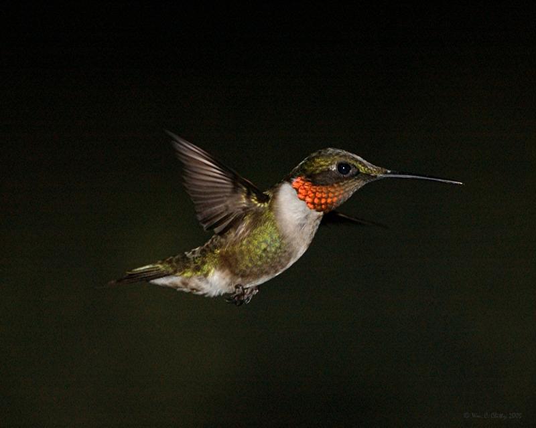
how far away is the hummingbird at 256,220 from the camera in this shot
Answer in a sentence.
The distance between the camera and the hummingbird at 256,220 comes out to 25.5 centimeters.
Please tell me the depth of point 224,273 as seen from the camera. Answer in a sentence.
From the lens, point 224,273 is about 26.1 centimeters away.
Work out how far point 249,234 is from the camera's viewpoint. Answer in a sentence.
Point 249,234 is at a depth of 25.5 centimeters.
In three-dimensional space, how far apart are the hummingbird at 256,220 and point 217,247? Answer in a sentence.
In the real scene, the hummingbird at 256,220 and point 217,247 are separated by 1.8 centimeters, point to point.
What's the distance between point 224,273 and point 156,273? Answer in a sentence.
The vector from point 224,273 to point 156,273 has a length of 1.8 centimeters.
